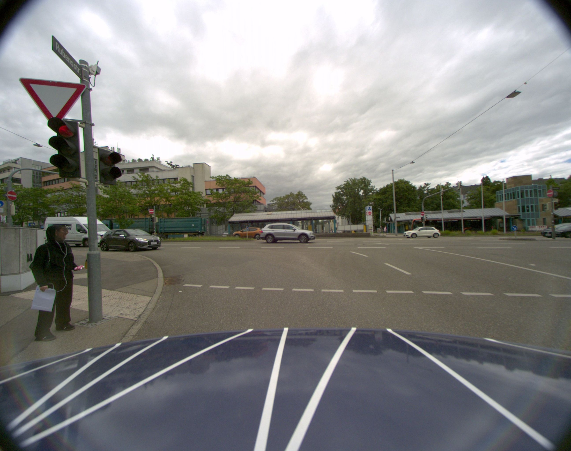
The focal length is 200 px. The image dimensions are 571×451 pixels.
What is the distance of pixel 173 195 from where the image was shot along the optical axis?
49.5 metres

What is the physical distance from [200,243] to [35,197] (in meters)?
56.9

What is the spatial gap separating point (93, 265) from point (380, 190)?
7537 cm

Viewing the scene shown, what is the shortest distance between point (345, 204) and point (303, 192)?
41656 mm

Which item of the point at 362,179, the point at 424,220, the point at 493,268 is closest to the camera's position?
the point at 493,268

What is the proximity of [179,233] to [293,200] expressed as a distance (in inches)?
864

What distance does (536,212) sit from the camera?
3786 centimetres

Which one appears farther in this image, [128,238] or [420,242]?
[420,242]

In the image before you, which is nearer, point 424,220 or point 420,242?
point 420,242

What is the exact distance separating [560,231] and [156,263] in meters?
35.1

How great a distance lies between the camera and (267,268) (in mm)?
7562

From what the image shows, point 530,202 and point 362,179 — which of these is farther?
point 362,179

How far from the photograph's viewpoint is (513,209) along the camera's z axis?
3956 centimetres

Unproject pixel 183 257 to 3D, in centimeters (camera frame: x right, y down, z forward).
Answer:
(-537, 153, 1047)

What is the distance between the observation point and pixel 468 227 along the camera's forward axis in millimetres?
34915

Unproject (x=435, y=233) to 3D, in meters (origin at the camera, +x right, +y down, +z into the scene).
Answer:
(18.06, 0.69, 24.38)

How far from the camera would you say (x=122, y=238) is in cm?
1251

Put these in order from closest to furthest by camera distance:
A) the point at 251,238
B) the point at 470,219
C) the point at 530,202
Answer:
the point at 251,238 < the point at 470,219 < the point at 530,202

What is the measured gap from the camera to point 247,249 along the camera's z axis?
13405mm

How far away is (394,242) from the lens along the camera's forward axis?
15.2 m

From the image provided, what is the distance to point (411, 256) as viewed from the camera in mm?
8473

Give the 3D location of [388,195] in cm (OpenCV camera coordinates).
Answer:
(3193, -1023, 6262)

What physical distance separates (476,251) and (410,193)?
5709cm
